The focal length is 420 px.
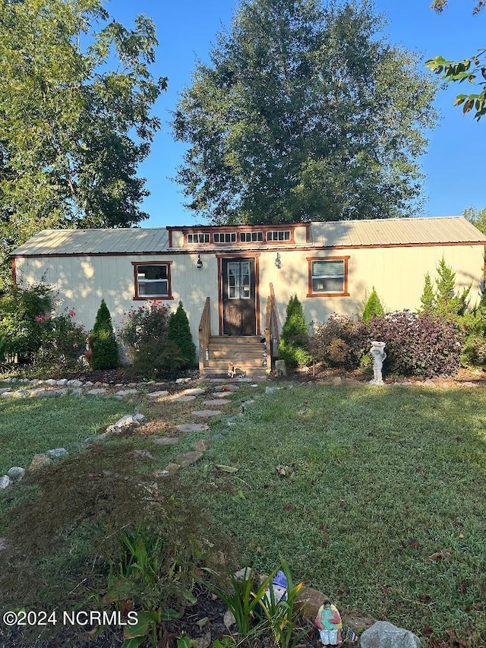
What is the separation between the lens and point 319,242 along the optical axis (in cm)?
1081

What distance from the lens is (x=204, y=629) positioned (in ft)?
6.38

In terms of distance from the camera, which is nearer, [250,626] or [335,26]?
[250,626]

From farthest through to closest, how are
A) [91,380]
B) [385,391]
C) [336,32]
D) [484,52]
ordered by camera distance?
[336,32]
[91,380]
[385,391]
[484,52]

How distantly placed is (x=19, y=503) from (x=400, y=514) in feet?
9.16

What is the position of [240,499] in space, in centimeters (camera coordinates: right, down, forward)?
(-2, 132, 317)

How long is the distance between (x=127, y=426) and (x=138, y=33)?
17.1 m

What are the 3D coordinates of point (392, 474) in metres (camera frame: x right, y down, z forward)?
(1.24, 1.25, 3.52)

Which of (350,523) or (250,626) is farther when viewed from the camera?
(350,523)

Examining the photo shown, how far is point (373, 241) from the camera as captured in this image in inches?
420

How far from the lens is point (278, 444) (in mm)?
4277

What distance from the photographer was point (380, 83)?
1756 centimetres

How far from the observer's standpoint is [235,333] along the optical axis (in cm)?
1099

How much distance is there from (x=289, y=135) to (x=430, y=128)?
19.5 feet

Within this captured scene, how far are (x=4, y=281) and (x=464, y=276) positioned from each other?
1394cm

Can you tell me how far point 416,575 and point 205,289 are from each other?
9055mm

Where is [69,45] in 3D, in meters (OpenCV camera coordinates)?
(-6.02, -9.65, 14.65)

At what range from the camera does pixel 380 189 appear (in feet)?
58.7

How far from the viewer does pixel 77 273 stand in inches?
435

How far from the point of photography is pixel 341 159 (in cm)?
1723

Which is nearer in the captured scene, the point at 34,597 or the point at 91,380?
the point at 34,597

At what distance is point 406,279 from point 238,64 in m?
12.9

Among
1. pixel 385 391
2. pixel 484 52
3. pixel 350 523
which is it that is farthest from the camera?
pixel 385 391
